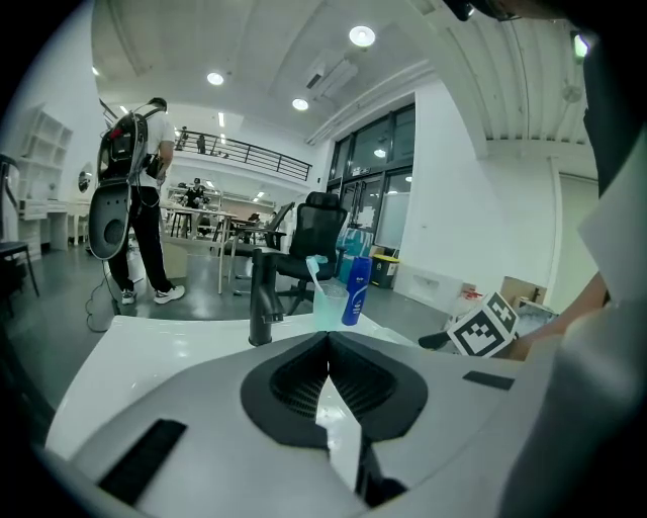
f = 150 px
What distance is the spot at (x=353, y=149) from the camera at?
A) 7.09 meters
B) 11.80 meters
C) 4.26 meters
C
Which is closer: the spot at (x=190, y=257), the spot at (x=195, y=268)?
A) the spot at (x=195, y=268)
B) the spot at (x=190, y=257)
A
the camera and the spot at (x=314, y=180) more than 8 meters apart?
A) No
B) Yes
A
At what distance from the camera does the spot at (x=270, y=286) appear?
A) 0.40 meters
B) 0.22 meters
B
